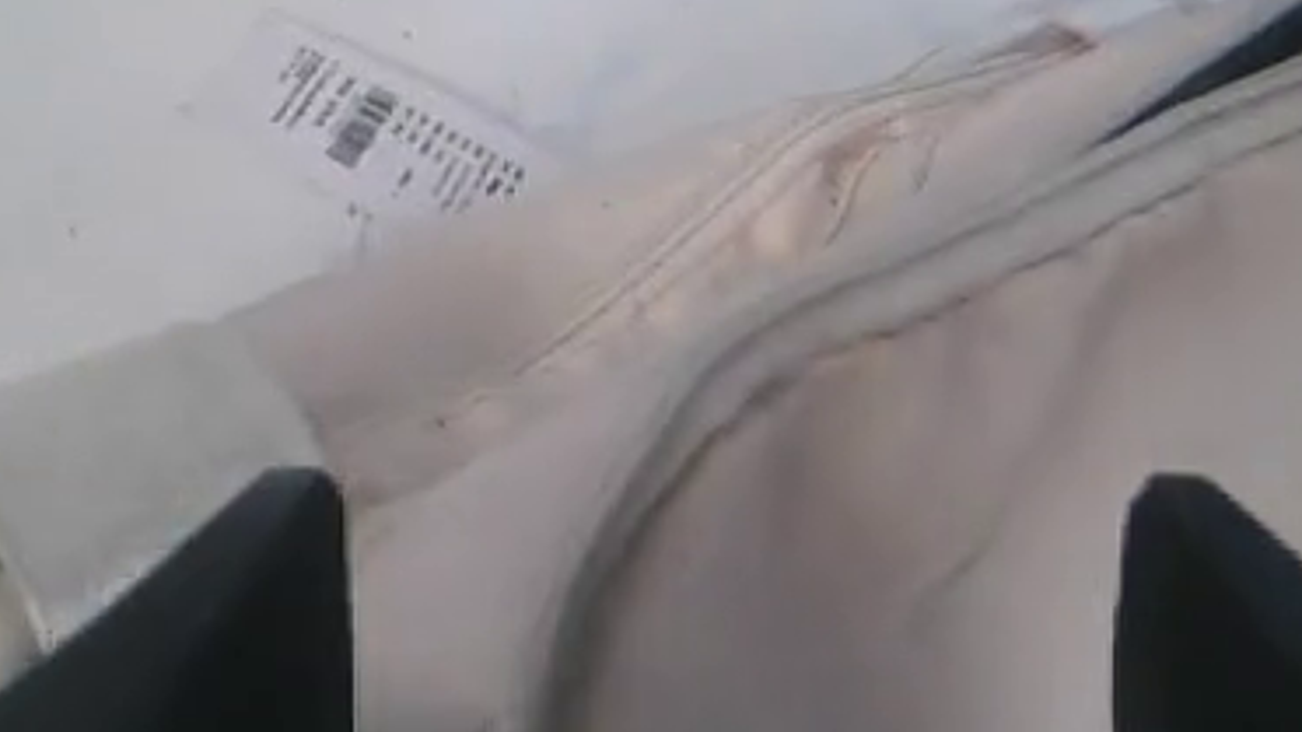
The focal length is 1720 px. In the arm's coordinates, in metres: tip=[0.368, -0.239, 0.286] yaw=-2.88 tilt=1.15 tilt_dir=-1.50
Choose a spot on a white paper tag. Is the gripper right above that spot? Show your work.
White paper tag: at (355, 124)
Going straight down, the gripper lands: below the picture
Error right in the picture ≈ 0.000 m
Error up in the picture ≈ 0.289 m
Picture right, in the arm's axes = (cos(yaw), sin(yaw)) = (cos(-2.88), sin(-2.88)) = (-0.966, -0.259)
Picture up, in the arm's axes = (-sin(yaw), cos(yaw)) = (0.259, -0.966)
Move = error right × picture right + error up × picture up = 0.000 × (-0.966, -0.259) + 0.289 × (0.259, -0.966) = (0.075, -0.279) m
Target = tip + move = (0.368, -0.239) + (0.075, -0.279) = (0.443, -0.518) m
Length of the move = √(0.075² + (-0.279)²) = 0.289 m
Lined up (within 0.02 m)? 0.289 ≥ 0.02, so no
